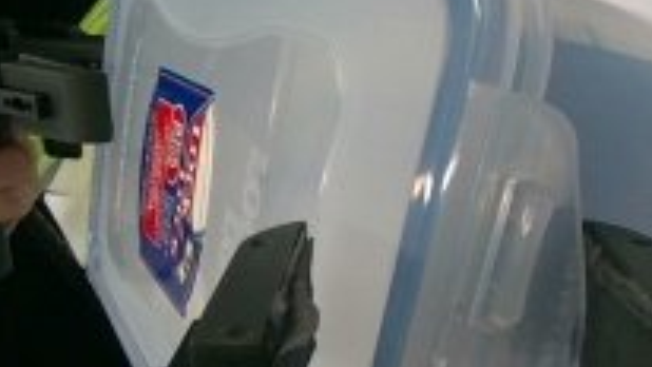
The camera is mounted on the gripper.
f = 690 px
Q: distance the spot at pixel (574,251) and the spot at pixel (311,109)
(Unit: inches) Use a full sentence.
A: The distance separating the spot at pixel (574,251) and the spot at pixel (311,109) is roughly 2.0 inches.
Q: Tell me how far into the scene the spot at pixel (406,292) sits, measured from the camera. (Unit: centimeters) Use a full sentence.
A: The spot at pixel (406,292) lies at roughly 7.9 centimeters from the camera.
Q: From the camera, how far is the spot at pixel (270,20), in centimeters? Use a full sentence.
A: From the lens, the spot at pixel (270,20) is about 14.1 centimeters away.
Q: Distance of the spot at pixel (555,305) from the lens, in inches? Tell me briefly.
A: The spot at pixel (555,305) sits 3.6 inches from the camera.
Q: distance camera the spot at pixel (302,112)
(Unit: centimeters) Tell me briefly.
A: The spot at pixel (302,112) sits 12.5 centimeters from the camera.
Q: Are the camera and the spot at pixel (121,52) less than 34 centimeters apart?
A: Yep
